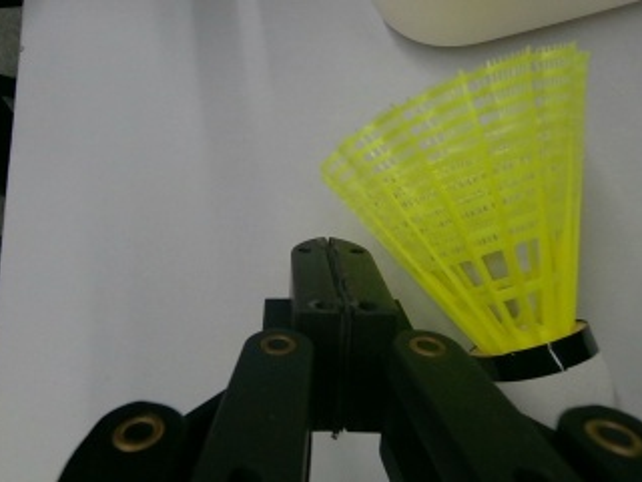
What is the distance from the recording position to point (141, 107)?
0.577ft

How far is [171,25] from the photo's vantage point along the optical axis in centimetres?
19.0

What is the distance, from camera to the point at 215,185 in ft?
0.51

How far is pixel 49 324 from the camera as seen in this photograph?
146mm

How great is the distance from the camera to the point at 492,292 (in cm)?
9.0

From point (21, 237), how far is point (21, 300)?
0.03 meters

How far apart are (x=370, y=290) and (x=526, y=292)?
32mm

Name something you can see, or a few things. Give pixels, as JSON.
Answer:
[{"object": "yellow skirt", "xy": [482, 191]}]

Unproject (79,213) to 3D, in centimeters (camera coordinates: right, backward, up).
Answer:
(-9.4, -16.1, 1.1)

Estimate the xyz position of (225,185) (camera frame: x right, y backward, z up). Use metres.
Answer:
(-0.035, -0.156, 0.020)

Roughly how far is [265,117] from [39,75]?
119mm

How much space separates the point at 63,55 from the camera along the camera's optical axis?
0.638 ft

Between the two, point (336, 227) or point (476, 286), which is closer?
point (476, 286)

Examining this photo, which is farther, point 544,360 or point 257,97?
point 257,97

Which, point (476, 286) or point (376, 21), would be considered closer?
point (476, 286)

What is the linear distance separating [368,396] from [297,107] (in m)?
0.12

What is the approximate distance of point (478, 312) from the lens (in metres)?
0.09

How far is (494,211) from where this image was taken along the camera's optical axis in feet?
0.37
